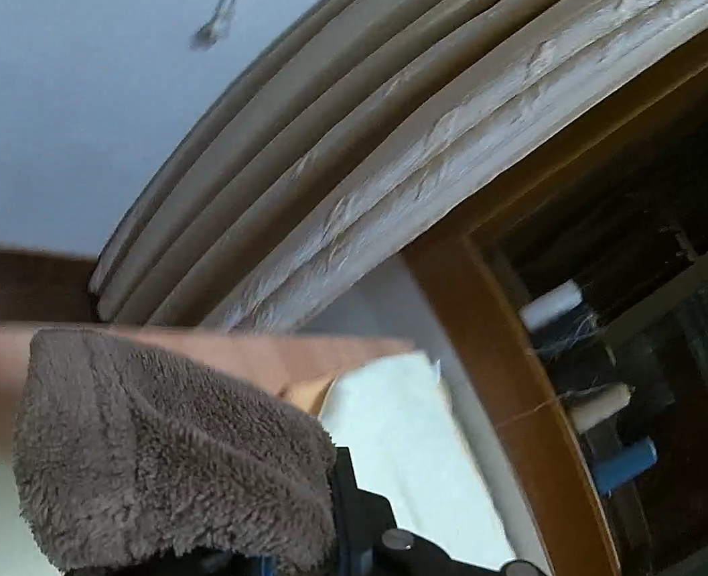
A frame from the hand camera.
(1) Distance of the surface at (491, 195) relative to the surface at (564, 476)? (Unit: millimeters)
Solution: Approx. 444mm.
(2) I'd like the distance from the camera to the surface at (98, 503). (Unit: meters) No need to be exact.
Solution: Approx. 0.05m.
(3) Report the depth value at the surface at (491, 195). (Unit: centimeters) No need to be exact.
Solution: Approx. 64cm.
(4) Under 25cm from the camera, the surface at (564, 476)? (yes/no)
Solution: No.
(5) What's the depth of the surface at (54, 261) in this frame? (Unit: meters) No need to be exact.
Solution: Approx. 0.96m.
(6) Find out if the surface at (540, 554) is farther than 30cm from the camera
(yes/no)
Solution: Yes.
